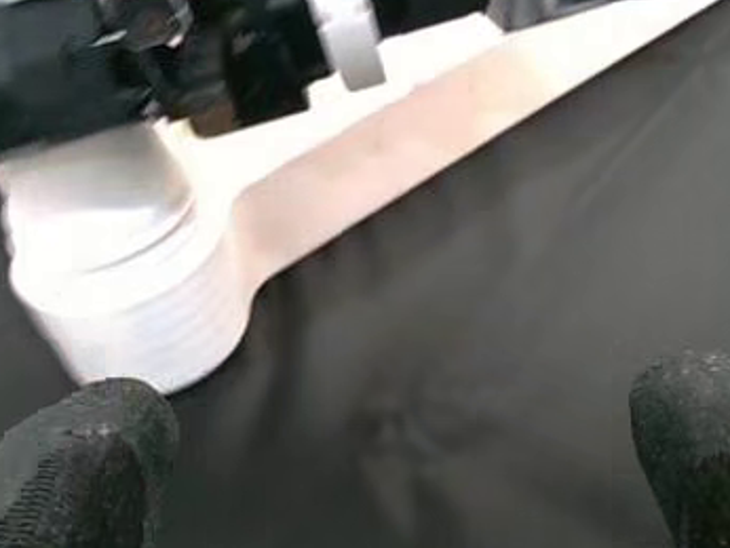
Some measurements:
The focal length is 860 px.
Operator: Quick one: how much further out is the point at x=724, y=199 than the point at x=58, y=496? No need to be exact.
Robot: Roughly 190 millimeters.
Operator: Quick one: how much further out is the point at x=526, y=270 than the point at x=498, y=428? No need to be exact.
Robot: Roughly 40 millimeters.
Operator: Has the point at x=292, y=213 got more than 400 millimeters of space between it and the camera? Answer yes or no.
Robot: no
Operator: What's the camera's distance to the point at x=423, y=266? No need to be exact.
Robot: It's about 262 millimeters away.
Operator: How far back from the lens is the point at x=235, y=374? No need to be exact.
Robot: About 241 millimeters from the camera.
